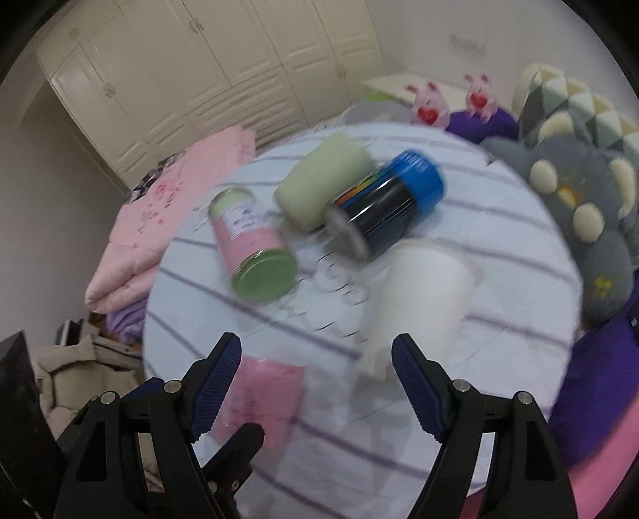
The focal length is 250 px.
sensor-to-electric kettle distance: no electric kettle visible
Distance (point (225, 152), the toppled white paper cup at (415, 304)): 1177 mm
